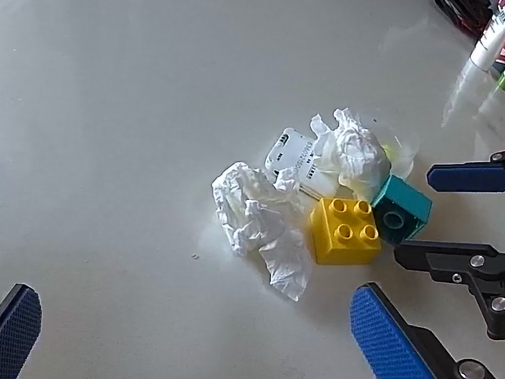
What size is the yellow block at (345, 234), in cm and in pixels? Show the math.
Physical size ~ 3.5 cm
Endpoints: (344, 198), (346, 264)
Size in the image = sqrt((346 - 344)**2 + (264 - 198)**2) = 66 px
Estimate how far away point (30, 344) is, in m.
0.098
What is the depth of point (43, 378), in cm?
14.7
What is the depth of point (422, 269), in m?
0.167
